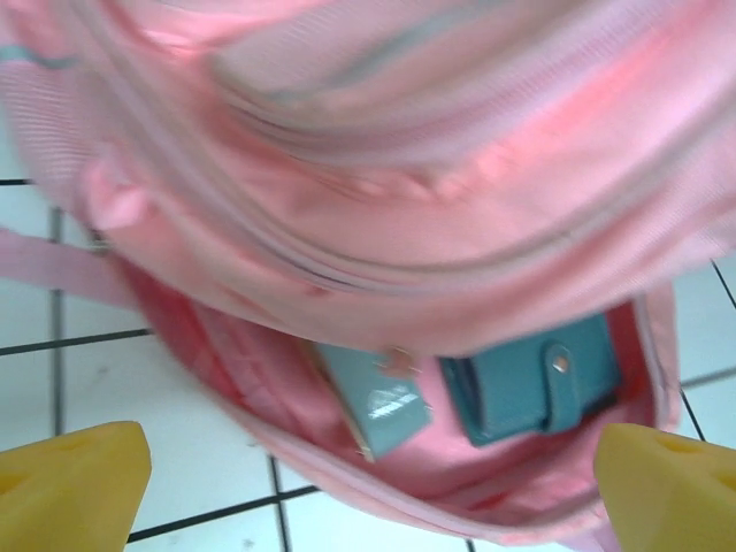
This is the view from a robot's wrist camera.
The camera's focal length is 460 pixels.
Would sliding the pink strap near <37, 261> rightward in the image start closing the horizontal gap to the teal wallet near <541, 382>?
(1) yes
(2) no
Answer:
1
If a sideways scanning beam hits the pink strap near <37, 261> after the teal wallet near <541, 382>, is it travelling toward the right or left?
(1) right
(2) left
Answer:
2
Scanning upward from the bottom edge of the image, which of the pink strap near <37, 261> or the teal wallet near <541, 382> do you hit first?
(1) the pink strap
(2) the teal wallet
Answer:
2
